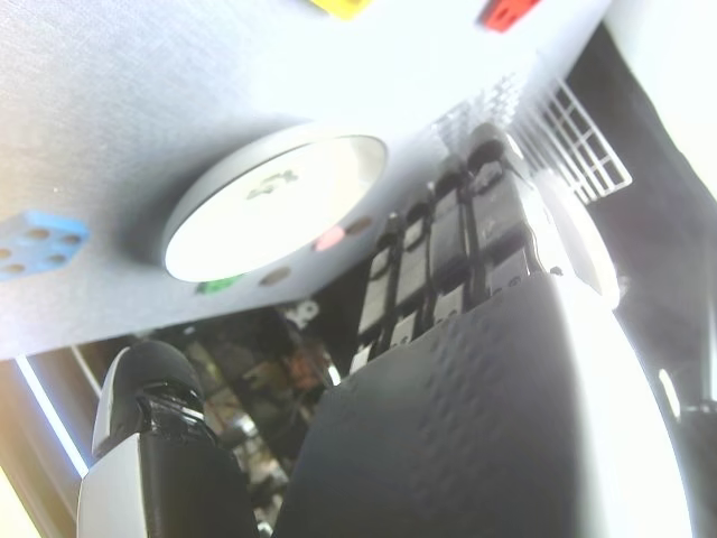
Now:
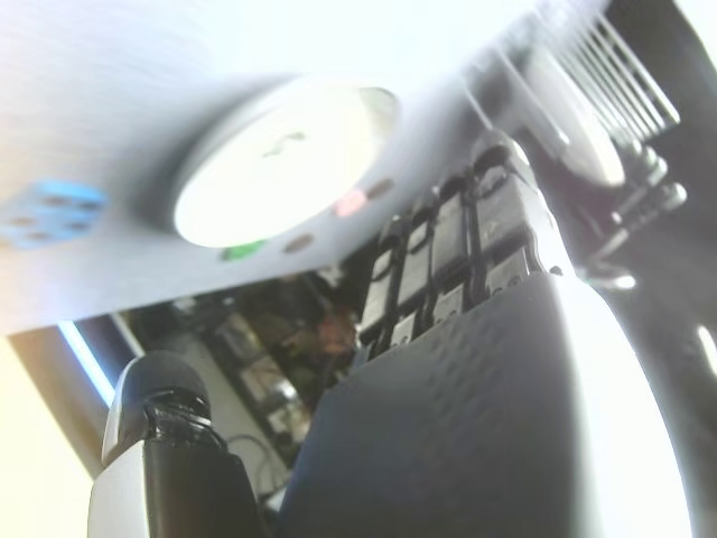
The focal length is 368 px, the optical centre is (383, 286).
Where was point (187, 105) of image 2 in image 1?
[185, 145]
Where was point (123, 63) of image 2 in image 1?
[129, 103]
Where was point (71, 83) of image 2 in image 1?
[73, 120]
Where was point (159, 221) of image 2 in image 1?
[140, 254]
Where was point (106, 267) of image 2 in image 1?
[79, 299]
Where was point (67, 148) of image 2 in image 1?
[59, 181]
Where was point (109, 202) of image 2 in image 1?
[93, 235]
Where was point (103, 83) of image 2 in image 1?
[106, 121]
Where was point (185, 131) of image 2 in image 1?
[180, 169]
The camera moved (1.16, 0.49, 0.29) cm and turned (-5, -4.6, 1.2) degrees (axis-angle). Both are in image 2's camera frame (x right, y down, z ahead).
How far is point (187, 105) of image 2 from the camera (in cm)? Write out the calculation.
Same point in image 1: (185, 145)
Lens distortion: small
Corrected for the turn = (185, 145) rotated by (5, 4.6, -1.2) degrees = (212, 117)
Disparity in x = 212 - 187 = 25 px
Pixels from centre = 212 - 383 = -171 px
Depth = (focal length * move right - pixels from centre * move ahead) / disparity = (368 * 1.16 - (-171) * 0.29) / 25 = (426.88 - (-49.59)) / 25 = 476.47 / 25 = 19.1 cm
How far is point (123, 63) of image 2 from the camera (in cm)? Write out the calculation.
Same point in image 1: (129, 103)
Lens distortion: small
Corrected for the turn = (129, 103) rotated by (5, 4.6, -1.2) degrees = (156, 77)
Disparity in x = 156 - 123 = 33 px
Pixels from centre = 156 - 383 = -227 px
Depth = (focal length * move right - pixels from centre * move ahead) / disparity = (368 * 1.16 - (-227) * 0.29) / 33 = (426.88 - (-65.83)) / 33 = 492.71 / 33 = 14.9 cm
